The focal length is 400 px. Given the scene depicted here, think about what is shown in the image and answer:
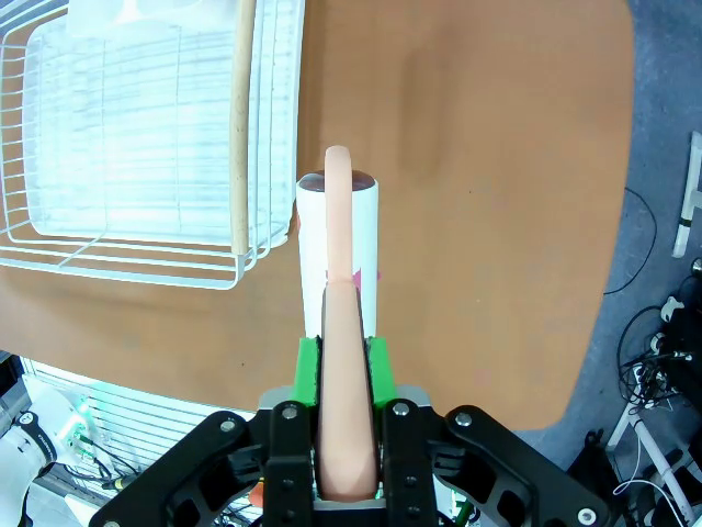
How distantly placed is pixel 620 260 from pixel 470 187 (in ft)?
3.692

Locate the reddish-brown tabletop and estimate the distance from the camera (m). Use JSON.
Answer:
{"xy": [483, 187], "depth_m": 0.396}

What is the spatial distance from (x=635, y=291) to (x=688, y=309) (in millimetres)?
257

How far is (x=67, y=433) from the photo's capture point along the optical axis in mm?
654

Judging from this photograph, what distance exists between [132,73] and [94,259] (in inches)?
10.21

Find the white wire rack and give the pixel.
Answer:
(144, 132)

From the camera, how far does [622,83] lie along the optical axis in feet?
1.089

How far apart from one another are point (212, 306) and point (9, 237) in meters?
0.414

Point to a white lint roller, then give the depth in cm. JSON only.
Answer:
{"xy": [338, 247], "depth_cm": 17.2}

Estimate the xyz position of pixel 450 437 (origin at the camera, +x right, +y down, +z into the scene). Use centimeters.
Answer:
(2.6, 4.5, 9.9)

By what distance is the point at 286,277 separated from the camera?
0.455m

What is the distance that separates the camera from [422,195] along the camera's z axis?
40.6 cm

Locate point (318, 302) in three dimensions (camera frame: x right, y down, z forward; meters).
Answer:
(-0.017, 0.016, 0.204)

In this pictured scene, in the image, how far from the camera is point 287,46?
1.207ft

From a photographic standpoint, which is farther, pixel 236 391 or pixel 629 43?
pixel 236 391

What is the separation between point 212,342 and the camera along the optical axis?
0.499m

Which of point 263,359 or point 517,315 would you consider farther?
point 263,359

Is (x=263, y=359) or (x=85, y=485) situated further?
(x=85, y=485)

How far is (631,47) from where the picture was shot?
0.313 metres

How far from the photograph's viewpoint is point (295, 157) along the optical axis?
400 millimetres
